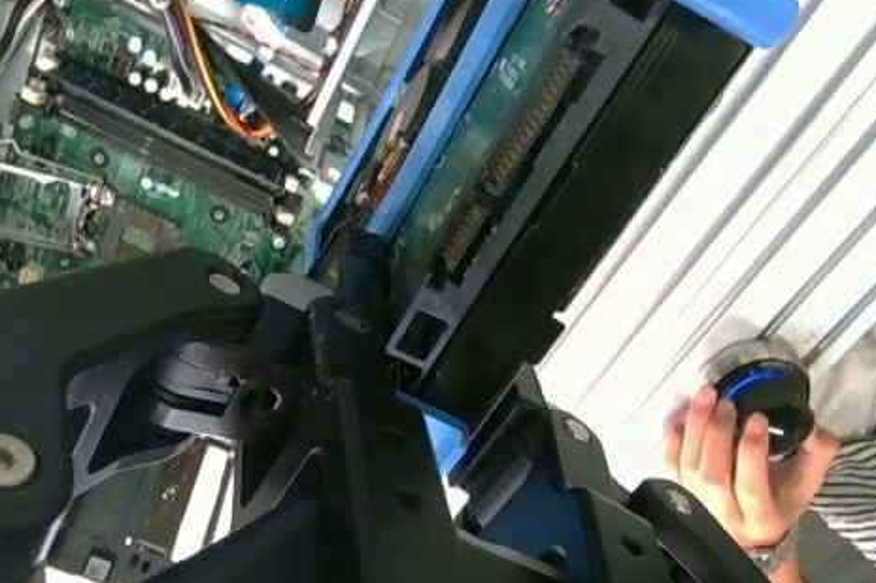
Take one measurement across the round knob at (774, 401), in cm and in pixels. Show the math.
Physical size ≈ 7.5 cm
Edge pixels: (736, 344), (802, 443)
Size in the image = √((802 - 736)² + (443 - 344)²) = 119 px
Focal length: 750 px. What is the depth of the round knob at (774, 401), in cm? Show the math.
Depth = focal length × physical size / size in the image = 750 × 7.5 / 119 = 47.3 cm
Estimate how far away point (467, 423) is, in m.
0.133
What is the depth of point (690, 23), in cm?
10.0
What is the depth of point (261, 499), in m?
0.103
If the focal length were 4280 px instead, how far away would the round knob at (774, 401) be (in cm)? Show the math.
Depth = focal length × physical size / size in the image = 4280 × 7.5 / 119 = 269.7 cm
